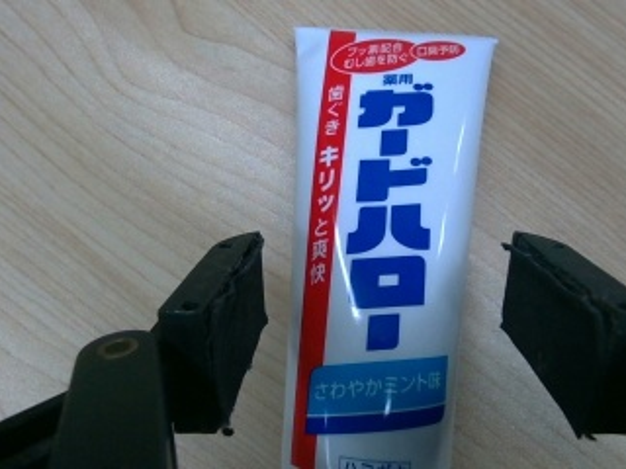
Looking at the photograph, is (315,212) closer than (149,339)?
No

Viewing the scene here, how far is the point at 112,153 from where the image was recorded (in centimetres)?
13.8

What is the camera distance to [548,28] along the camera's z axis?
0.132m

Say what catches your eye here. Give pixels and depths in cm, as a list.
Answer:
- white toothpaste tube (380, 255): 9.8 cm

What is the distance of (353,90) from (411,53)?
0.021 m

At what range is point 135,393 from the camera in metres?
0.058

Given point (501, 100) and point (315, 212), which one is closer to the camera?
point (315, 212)

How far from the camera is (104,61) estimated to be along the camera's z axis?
5.61 inches

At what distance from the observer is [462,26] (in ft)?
0.442

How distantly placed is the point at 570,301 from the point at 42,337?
141mm

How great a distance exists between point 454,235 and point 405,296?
0.067 feet

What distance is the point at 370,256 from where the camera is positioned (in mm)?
98

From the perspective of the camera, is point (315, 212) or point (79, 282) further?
point (79, 282)

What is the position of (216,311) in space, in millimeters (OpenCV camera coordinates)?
(-16, 13, 71)

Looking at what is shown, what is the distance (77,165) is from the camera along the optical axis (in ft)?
0.455

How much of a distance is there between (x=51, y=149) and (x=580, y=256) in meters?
0.151

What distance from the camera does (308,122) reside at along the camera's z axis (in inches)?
4.53

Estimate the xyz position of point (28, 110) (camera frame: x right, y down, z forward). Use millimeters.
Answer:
(-90, -40, 142)
